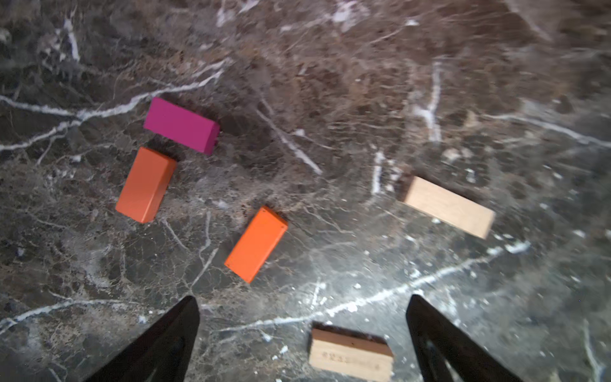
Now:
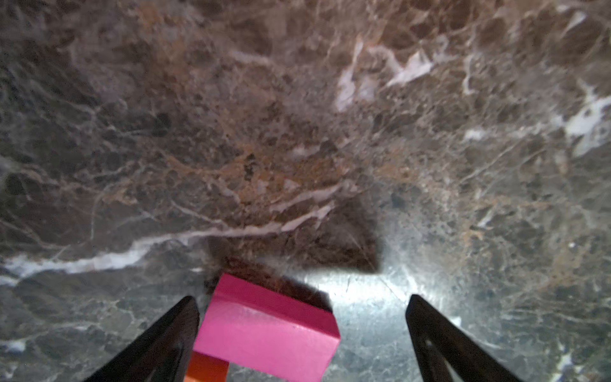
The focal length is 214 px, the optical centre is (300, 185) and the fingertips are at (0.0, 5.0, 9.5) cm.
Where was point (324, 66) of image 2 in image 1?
[210, 9]
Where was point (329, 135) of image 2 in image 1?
[216, 37]
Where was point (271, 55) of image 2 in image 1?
[188, 7]
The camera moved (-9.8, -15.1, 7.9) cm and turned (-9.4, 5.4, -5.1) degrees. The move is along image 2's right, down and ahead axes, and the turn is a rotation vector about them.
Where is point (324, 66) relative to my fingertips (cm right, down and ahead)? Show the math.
Match in image 1: (210, 9)
Lens distortion: small, but non-square pixels can throw off triangulation
Depth ≈ 9.0 cm
Right of the camera ≈ 1.0 cm
Down from the camera ≈ -4.7 cm
Offset = (right, down, depth) − fingertips = (1.0, -4.7, 9.0) − (0.0, 5.0, 9.5) = (1.0, -9.7, -0.5) cm
If I closed now, would that point be between the fingertips? no
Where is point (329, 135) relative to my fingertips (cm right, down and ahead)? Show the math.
Match in image 1: (216, 37)
Lens distortion: small, but non-square pixels can throw off triangulation
Depth ≈ 9.5 cm
Right of the camera = (x − centre x) × depth / focal length = (329 − 300) × 9.5 / 214 = 1.3 cm
Down from the camera = (y − centre y) × depth / focal length = (135 − 185) × 9.5 / 214 = -2.2 cm
Offset = (right, down, depth) − fingertips = (1.3, -2.2, 9.5) − (0.0, 5.0, 9.5) = (1.3, -7.2, 0.0) cm
If I closed now, would that point be between the fingertips? no
